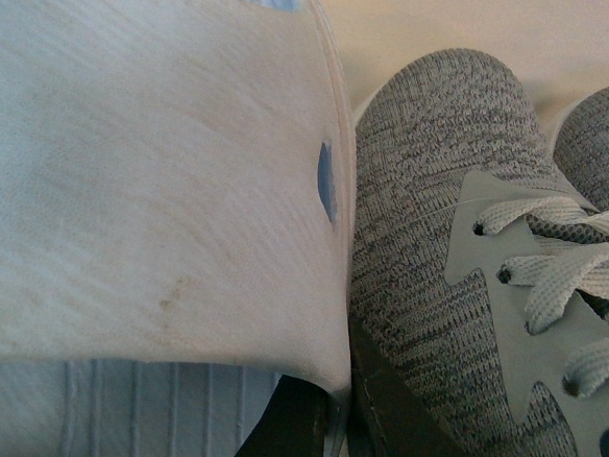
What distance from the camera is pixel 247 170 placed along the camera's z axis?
65 mm

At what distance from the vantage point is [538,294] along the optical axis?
0.283 feet

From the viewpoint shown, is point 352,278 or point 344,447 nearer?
point 344,447

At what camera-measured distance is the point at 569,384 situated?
7.6 cm

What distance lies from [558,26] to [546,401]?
174mm

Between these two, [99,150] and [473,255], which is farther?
[473,255]

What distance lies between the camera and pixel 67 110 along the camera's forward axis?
0.060 metres

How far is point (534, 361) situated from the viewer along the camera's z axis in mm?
82

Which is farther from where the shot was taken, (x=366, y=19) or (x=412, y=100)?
(x=366, y=19)

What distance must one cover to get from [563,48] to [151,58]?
201 mm

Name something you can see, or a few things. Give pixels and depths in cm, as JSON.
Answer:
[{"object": "grey sneaker", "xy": [436, 247], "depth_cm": 10.9}]

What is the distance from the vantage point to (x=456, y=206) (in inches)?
4.44

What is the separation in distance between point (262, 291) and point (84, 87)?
0.040 metres

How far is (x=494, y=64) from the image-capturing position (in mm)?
159

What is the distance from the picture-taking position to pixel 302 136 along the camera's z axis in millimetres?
77

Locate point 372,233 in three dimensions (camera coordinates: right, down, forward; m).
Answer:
(0.020, 0.001, 0.125)

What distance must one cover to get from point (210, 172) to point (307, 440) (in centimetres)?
4.2

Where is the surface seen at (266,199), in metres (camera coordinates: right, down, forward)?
(-0.006, -0.004, 0.066)
